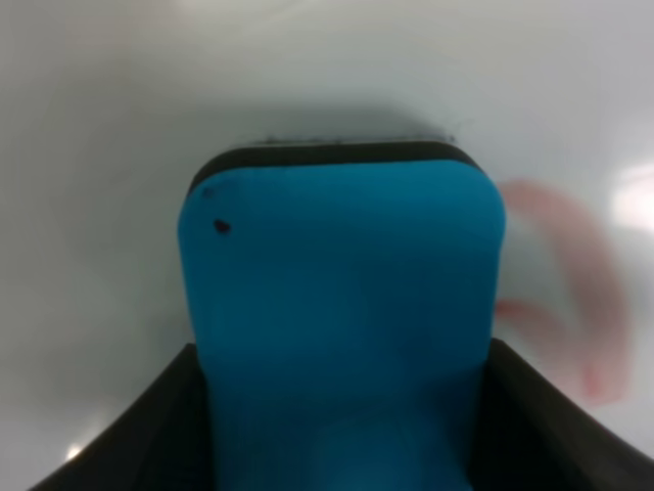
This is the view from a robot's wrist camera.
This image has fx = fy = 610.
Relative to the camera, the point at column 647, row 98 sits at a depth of 103 millimeters.
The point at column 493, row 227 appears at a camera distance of 100 millimeters.
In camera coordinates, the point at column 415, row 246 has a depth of 101 millimeters.
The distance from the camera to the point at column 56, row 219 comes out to 117 millimeters.
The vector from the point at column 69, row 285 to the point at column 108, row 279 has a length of 8 millimeters.
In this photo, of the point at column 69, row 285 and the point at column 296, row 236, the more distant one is the point at column 69, row 285.
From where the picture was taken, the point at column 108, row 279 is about 120 millimeters away.
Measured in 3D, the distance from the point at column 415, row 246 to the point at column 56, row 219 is 68 millimeters.
